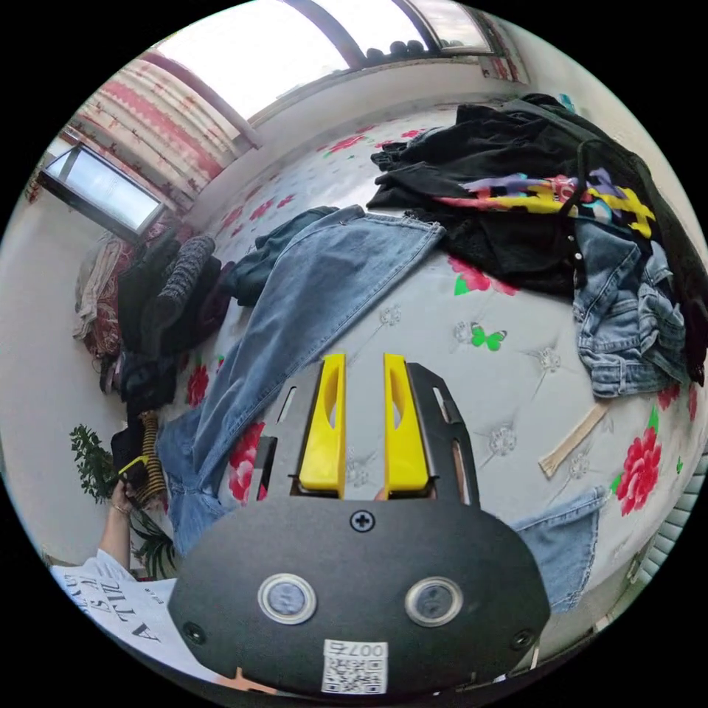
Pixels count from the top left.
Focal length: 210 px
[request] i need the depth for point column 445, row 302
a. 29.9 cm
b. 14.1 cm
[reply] a
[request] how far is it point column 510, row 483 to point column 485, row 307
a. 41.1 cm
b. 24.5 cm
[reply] b
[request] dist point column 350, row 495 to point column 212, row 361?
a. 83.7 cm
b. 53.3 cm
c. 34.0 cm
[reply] b
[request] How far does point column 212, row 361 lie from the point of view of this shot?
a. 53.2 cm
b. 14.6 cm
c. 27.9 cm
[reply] a
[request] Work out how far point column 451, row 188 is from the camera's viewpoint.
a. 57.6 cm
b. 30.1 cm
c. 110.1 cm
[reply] b
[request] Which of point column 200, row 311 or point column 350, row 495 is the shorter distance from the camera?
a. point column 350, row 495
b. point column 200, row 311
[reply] a
